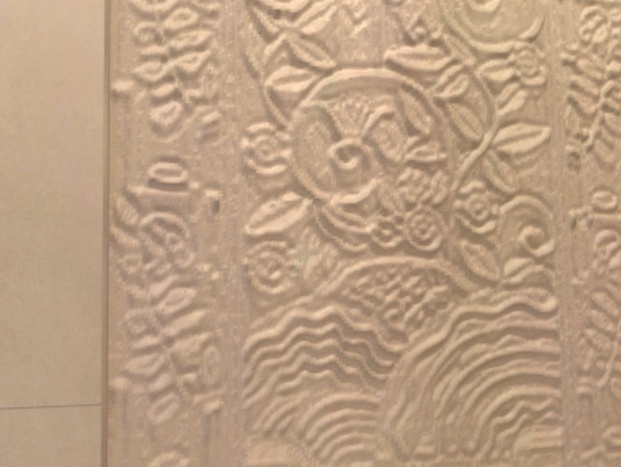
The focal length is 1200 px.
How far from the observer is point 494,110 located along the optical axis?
2052 mm

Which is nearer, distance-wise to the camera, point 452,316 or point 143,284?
point 143,284

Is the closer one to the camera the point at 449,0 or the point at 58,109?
the point at 58,109

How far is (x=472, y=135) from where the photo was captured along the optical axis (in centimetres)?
202

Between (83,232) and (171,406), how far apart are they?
279 millimetres

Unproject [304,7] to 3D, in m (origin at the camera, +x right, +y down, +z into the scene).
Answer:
(-0.01, -0.35, 1.87)

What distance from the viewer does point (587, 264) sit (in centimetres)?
213

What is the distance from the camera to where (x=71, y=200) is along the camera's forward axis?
1.62m

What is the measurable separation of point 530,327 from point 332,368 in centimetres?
40

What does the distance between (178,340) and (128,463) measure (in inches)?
7.2

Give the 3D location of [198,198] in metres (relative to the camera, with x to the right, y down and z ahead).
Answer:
(-0.16, -0.05, 1.75)

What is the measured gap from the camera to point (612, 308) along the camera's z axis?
7.07ft

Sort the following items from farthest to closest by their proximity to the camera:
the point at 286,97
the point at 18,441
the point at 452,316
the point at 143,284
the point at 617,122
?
the point at 617,122 → the point at 452,316 → the point at 286,97 → the point at 143,284 → the point at 18,441

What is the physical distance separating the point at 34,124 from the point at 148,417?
0.44 meters

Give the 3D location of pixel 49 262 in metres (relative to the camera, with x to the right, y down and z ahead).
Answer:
(-0.35, 0.04, 1.60)

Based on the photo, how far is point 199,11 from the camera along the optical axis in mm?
1774

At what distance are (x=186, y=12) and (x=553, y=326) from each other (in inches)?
32.7

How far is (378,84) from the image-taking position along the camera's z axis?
1.93 metres

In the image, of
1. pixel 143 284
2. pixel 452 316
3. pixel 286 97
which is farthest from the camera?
pixel 452 316

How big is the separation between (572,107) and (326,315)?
25.2 inches

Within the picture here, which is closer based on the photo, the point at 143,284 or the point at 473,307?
the point at 143,284

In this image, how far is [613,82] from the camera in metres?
2.21

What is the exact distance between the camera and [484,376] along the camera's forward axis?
200 cm
